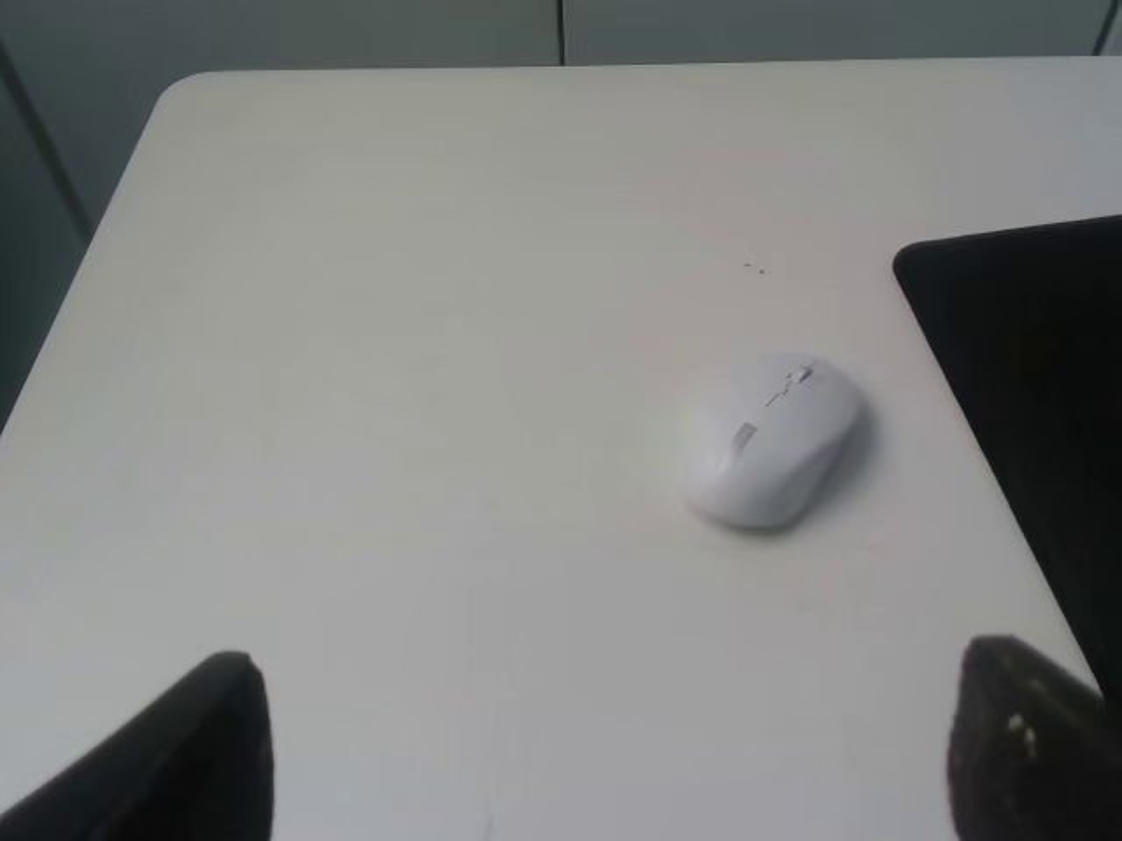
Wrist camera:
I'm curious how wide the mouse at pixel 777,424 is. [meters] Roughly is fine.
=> 0.06 meters
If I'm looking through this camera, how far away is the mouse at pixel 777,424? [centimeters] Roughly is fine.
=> 47 centimeters
